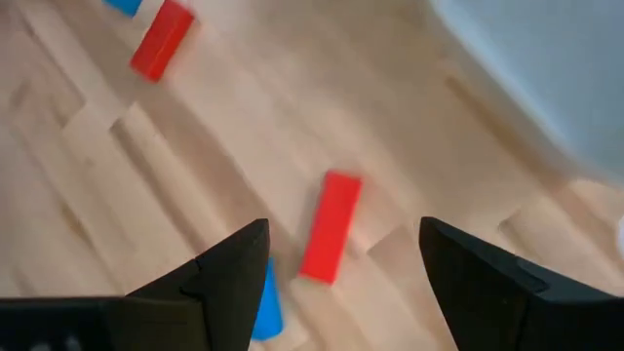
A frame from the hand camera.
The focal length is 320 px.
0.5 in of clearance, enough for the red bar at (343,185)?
no
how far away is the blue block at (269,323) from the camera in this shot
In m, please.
approx. 0.256 m
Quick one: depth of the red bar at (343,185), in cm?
approx. 25.4 cm
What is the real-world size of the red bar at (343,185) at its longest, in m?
approx. 0.088 m
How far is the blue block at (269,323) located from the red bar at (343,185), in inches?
approx. 5.0 in
